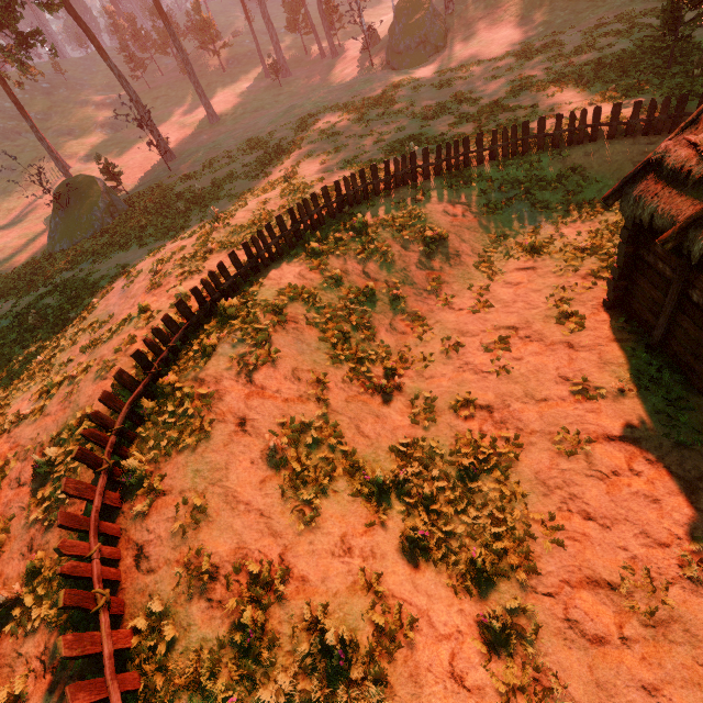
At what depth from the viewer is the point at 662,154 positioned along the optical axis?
731 centimetres

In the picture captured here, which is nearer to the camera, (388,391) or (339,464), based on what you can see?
(339,464)

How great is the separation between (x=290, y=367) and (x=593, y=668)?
8199mm

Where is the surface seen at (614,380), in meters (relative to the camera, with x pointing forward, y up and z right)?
(8.59, -0.71, 6.43)

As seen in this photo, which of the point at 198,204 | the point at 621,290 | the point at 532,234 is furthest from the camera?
the point at 198,204

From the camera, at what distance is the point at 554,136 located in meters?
14.7

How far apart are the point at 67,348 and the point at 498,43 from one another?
39.2m

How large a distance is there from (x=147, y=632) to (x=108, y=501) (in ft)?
8.31

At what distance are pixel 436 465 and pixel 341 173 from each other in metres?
15.0

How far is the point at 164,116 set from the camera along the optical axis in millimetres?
51125

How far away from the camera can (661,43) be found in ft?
62.0

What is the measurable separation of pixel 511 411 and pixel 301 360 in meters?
5.68

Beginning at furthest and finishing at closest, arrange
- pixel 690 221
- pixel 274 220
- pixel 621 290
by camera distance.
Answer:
pixel 274 220 → pixel 621 290 → pixel 690 221

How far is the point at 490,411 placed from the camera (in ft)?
29.8

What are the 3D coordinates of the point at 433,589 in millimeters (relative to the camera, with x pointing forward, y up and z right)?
(6727, -4551, 1566)

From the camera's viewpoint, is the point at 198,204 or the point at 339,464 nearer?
the point at 339,464

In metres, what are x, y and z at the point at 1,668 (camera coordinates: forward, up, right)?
(6.14, -5.54, -6.12)

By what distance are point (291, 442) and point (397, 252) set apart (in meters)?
8.48

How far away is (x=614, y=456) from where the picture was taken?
24.5ft

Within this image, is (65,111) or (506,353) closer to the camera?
(506,353)

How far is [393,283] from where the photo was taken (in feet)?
42.0

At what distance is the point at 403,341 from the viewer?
11.8 metres

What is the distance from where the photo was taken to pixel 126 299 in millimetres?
14328
